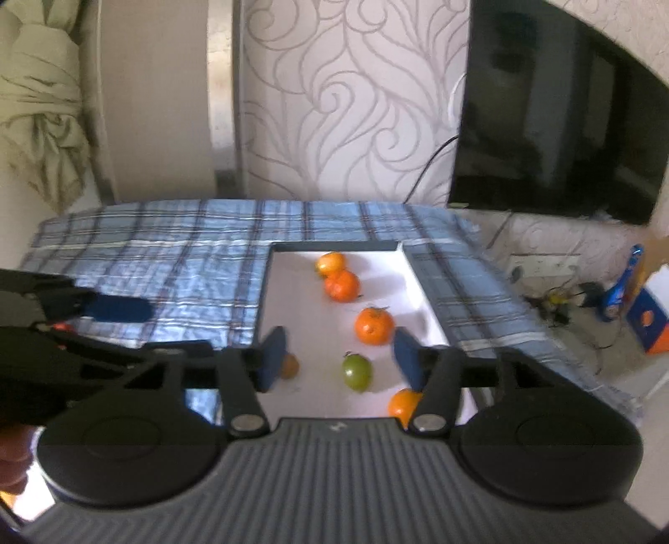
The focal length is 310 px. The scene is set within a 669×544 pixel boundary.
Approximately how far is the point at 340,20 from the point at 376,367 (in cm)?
61.9

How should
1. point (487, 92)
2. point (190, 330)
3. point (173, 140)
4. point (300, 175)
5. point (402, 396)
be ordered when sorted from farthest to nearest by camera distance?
point (300, 175) > point (173, 140) > point (487, 92) > point (190, 330) > point (402, 396)

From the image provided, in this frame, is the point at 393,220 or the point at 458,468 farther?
the point at 393,220

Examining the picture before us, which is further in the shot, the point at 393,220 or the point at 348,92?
the point at 348,92

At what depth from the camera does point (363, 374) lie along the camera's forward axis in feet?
0.784

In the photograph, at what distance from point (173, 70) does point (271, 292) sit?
0.508m

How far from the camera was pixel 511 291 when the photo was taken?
1.309 feet

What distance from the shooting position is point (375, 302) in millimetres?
352

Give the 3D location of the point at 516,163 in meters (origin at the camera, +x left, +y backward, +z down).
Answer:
(-0.399, -0.597, -0.212)

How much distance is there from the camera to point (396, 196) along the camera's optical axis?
2.349ft

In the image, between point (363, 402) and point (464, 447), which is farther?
point (363, 402)

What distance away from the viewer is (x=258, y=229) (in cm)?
49.6

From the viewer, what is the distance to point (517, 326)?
1.063 ft

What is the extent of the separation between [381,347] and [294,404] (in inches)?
4.00

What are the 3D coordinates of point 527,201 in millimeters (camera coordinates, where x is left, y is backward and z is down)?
(-461, -653, -138)

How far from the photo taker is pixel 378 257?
404mm

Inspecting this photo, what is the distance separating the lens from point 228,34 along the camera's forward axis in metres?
0.440

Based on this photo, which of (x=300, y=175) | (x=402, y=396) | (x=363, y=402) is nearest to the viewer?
(x=402, y=396)

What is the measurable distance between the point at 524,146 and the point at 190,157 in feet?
2.392

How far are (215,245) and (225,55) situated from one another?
35.9cm

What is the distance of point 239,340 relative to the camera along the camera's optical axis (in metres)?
0.299

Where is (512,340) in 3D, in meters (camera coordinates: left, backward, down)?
(-0.194, -0.301, 0.093)

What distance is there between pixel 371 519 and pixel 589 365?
103.6 centimetres
